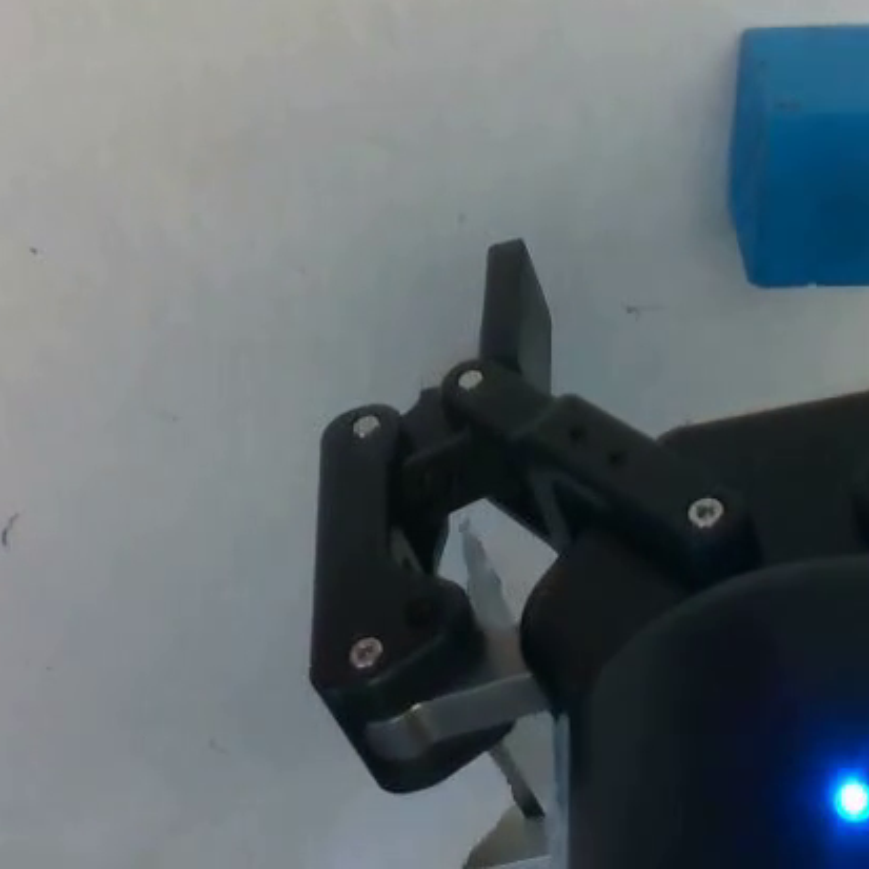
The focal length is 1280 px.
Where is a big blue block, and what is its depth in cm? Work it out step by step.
Position in the image: (853, 154)
Edges: (854, 26), (854, 285)
Size in the image = 285 - 26 = 259 px
Physical size ~ 6.3 cm
Distance = focal length * physical size / size in the image = 1280 * 6.3 / 259 = 31.1 cm
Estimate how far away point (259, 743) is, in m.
0.493
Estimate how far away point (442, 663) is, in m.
0.151
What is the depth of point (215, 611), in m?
0.448
